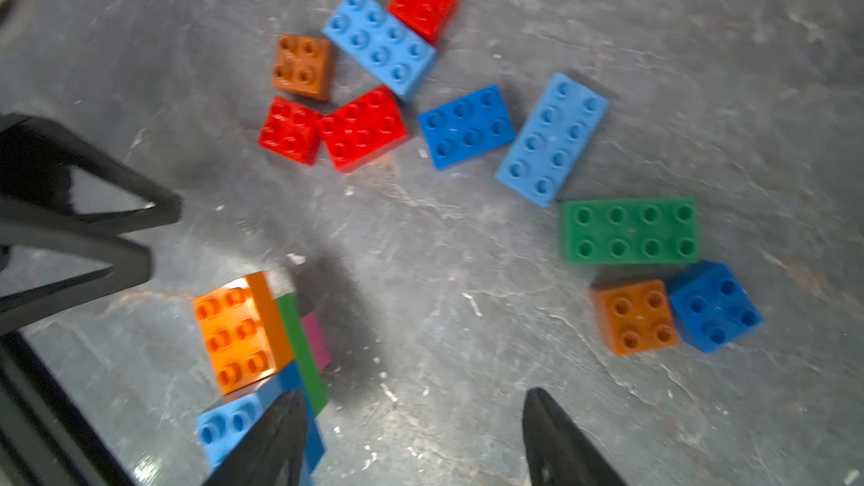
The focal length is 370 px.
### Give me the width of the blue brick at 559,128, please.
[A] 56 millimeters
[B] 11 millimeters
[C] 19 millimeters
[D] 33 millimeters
D

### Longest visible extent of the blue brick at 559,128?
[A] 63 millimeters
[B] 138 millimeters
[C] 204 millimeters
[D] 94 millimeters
A

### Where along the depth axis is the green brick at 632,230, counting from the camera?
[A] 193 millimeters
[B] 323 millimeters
A

